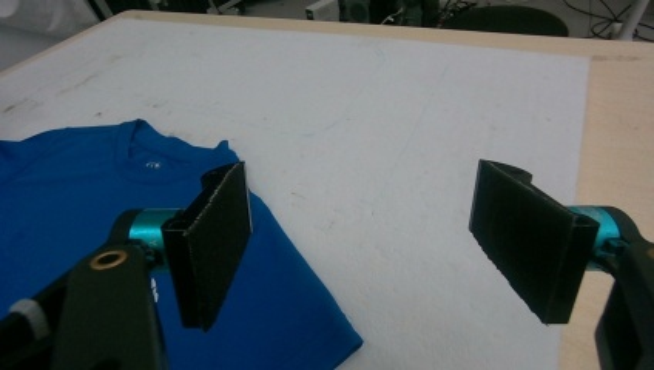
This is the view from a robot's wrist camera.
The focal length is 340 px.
**Question:** How far off is the point at (616, 158) from whoever took this picture?
**Answer:** Approximately 23.9 centimetres.

**Question:** distance camera the point at (193, 224)
**Answer:** Its depth is about 7.3 centimetres.

**Question:** Is the point at (634, 60) less than 60 centimetres from the camera?
**Answer:** Yes

**Question:** When you look at this photo, can you tell me which of the two, the point at (424, 147) or the point at (313, 91), is positioned farther away from the camera that took it?
**Answer:** That would be the point at (313, 91).

**Question:** I want to know how far the point at (452, 107) is from the camera.
**Answer:** 30.9 centimetres.

**Question:** How far into the scene is the point at (443, 116), counting from the camera?
**Answer:** Somewhere near 30.2 centimetres.

**Question:** How long would a straight line from the point at (634, 60) to the point at (313, 91) be?
**Answer:** The distance is about 30.8 centimetres.

